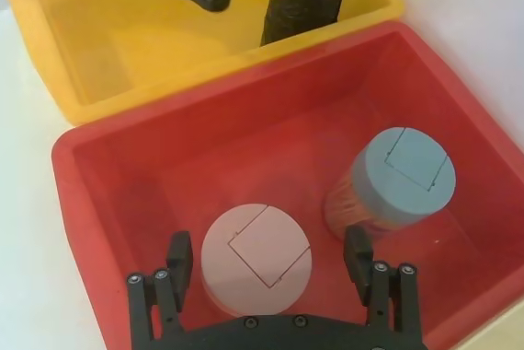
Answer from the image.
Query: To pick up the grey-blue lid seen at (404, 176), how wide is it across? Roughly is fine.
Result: 5 centimetres or so.
